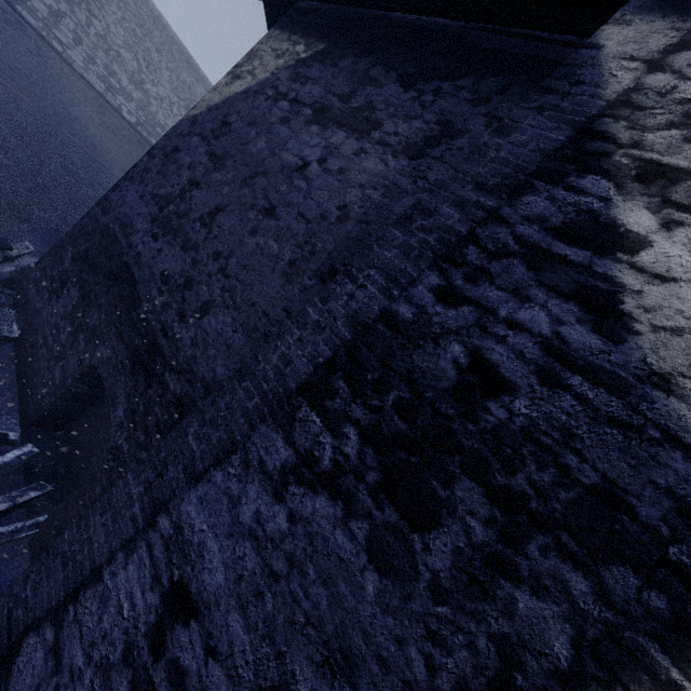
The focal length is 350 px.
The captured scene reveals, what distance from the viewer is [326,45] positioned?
4992mm

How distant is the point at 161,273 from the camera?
4477 millimetres

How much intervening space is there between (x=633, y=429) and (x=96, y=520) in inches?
121

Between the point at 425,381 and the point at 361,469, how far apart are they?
0.54 meters

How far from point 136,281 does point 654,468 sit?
537 centimetres

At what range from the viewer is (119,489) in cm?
235

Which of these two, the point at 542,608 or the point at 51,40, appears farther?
the point at 51,40

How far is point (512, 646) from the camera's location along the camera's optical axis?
124 centimetres

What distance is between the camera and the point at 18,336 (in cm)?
554

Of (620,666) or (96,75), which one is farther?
(96,75)

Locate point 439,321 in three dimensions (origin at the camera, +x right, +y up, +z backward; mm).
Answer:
(507, 130, -1855)

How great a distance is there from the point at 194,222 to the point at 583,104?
4.25 metres

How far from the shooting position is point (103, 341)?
448 cm

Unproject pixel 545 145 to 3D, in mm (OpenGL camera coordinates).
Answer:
(1170, 1170, -2018)

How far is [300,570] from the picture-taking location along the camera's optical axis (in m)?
1.64

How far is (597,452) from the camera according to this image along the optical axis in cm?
135

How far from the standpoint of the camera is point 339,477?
1.74m

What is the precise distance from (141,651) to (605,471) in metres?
2.40

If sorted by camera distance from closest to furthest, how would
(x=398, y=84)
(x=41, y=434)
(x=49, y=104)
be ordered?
(x=398, y=84), (x=41, y=434), (x=49, y=104)

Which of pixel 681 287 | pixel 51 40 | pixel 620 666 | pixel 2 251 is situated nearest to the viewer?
pixel 620 666

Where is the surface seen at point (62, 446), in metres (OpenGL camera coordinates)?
(-3.84, -1.37, -4.68)

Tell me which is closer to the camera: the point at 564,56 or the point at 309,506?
the point at 309,506

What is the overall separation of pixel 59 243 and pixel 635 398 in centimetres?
822
